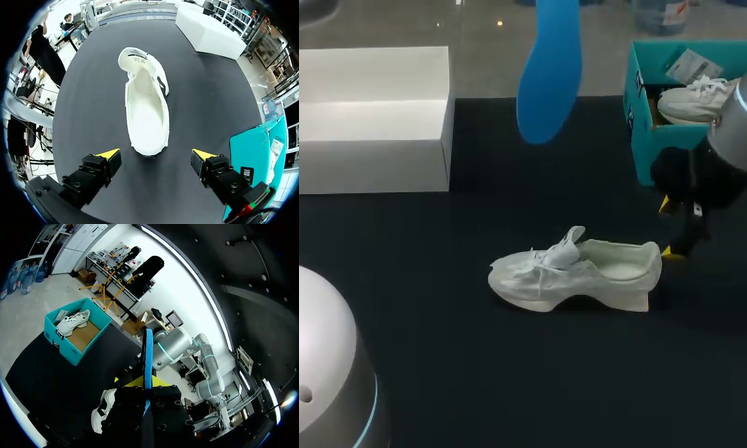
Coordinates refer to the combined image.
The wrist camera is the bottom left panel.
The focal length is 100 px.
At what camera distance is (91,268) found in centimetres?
236.3

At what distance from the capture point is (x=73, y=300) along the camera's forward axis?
5.213ft

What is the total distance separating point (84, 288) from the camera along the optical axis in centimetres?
209.1

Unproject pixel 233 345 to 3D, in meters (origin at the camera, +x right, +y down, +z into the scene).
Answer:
(3.498, 0.299, 2.993)

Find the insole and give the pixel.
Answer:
(148, 357)

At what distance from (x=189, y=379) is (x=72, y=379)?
451.6 centimetres

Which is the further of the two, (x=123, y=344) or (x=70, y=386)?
(x=123, y=344)

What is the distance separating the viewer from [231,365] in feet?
13.253

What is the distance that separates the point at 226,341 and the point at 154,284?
3871mm

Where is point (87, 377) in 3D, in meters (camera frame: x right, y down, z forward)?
(-0.344, 0.217, 0.443)

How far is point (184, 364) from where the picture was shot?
4227 millimetres

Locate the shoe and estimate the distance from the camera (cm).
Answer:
(104,410), 33.5 cm

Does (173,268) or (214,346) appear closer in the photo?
(173,268)

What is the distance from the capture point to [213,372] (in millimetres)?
466

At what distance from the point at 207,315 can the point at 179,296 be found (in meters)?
1.266

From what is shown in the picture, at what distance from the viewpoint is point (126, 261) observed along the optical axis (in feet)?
5.725

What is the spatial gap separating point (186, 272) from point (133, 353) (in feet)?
9.662

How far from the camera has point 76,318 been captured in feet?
1.613

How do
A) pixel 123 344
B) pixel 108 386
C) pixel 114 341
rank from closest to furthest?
pixel 108 386 < pixel 114 341 < pixel 123 344
